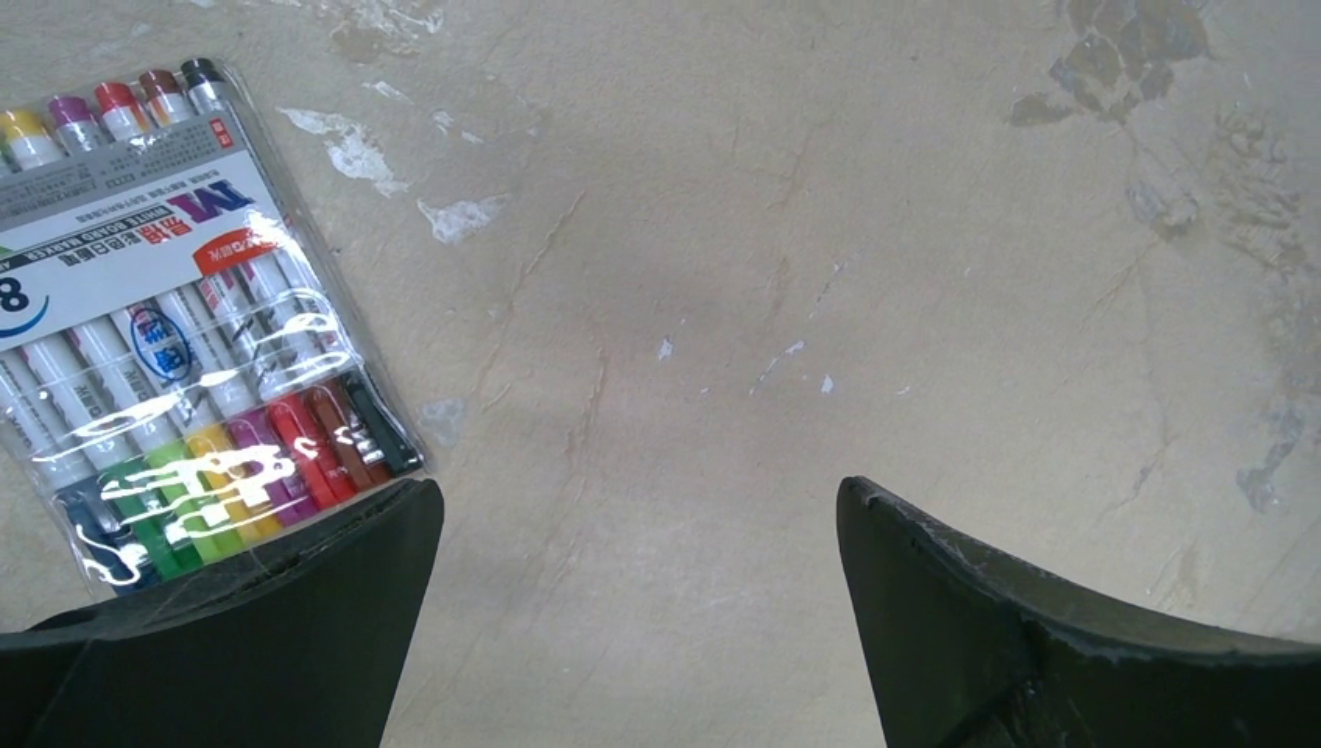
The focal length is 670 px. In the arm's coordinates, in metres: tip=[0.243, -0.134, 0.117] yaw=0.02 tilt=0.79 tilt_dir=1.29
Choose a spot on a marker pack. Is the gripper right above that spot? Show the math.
Marker pack: pixel (204, 424)
Where the gripper would land: (567, 424)
Error right in the picture ≈ -0.114 m
Error up in the picture ≈ 0.006 m
Picture right, in the arm's axes = (cos(yaw), sin(yaw)) = (cos(0.02), sin(0.02)) = (1.000, 0.020)
Picture up, in the arm's axes = (-sin(yaw), cos(yaw)) = (-0.020, 1.000)
Move = error right · picture right + error up · picture up = -0.114 · (1.000, 0.020) + 0.006 · (-0.020, 1.000) = (-0.114, 0.004) m
Goal = tip + move = (0.243, -0.134) + (-0.114, 0.004) = (0.129, -0.130) m
Length of the move = √((-0.114)² + 0.004²) = 0.114 m
Lined up (within 0.02 m)? 0.114 ≥ 0.02, so no
